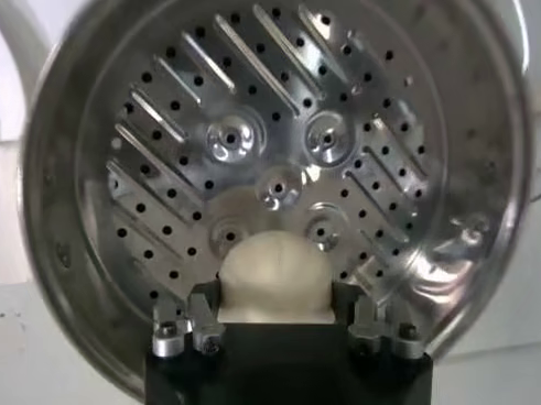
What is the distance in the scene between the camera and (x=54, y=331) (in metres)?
0.403

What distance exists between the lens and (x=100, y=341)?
0.228 meters

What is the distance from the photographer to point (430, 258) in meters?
0.289

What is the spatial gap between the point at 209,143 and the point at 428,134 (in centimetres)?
16.5

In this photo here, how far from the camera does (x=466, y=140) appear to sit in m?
0.265

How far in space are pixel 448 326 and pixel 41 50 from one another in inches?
16.43

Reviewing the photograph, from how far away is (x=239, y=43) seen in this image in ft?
0.779

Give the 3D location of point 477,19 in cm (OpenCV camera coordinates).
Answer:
(11.6, -10.2, 20.4)

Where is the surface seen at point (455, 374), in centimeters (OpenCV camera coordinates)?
(26.1, 24.3, 51.3)

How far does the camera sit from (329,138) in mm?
265

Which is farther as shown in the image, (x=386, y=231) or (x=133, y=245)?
(x=386, y=231)

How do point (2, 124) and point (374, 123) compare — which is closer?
point (374, 123)

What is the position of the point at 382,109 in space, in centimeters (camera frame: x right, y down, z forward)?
(8.2, -6.8, 26.8)

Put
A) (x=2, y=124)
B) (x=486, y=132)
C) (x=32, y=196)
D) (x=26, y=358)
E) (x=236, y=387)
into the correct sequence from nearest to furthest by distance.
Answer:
(x=236, y=387), (x=32, y=196), (x=486, y=132), (x=2, y=124), (x=26, y=358)

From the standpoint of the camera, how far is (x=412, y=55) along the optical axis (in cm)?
25.5

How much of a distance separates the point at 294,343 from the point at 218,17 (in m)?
0.199

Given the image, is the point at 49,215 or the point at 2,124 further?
the point at 2,124

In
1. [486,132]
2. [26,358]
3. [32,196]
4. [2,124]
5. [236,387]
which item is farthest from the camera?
[26,358]

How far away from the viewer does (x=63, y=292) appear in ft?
0.674

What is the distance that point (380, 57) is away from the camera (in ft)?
0.842

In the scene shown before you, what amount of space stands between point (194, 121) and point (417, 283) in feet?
0.688

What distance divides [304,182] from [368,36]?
109 millimetres

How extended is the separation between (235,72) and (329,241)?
0.469ft
